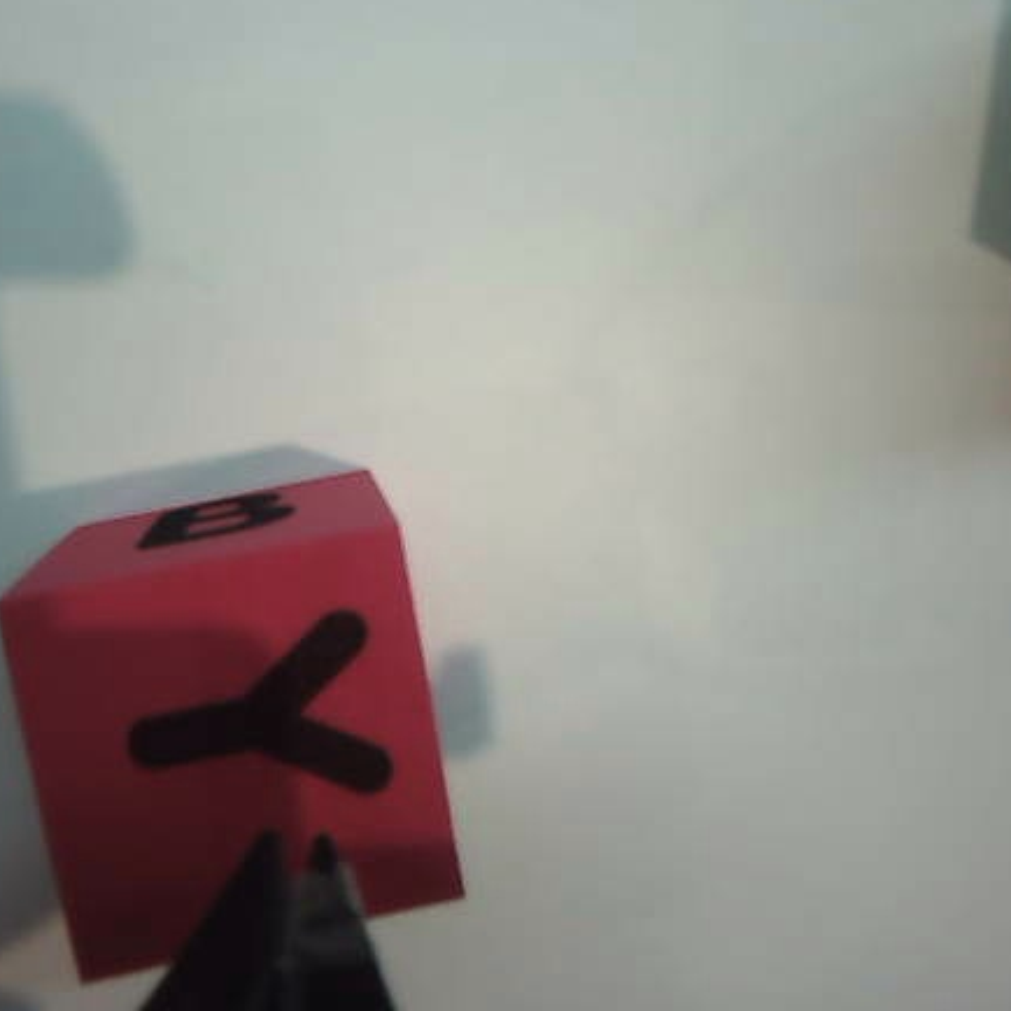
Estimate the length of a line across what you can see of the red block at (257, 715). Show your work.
True size ≈ 5.0 cm
Opposite edges: (30, 765), (424, 679)
Apparent size = √((424 - 30)² + (765 - 679)²) = 403 px
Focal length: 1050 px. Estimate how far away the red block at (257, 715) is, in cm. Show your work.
Depth = focal length · true size / apparent size = 1050 · 5.0 / 403 = 13.0 cm
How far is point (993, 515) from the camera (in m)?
0.20
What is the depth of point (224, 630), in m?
0.13
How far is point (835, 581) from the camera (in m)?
0.19
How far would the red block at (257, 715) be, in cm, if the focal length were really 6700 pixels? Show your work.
Depth = focal length · true size / apparent size = 6700 · 5.0 / 403 = 83.1 cm
